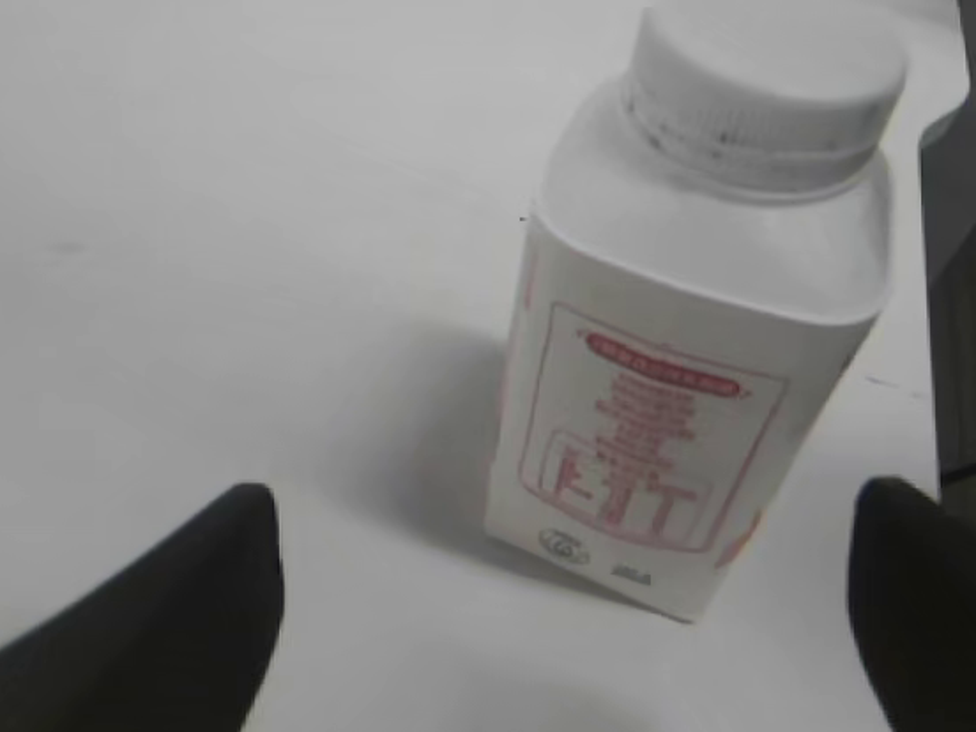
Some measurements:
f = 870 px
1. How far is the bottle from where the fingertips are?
~4.0 cm.
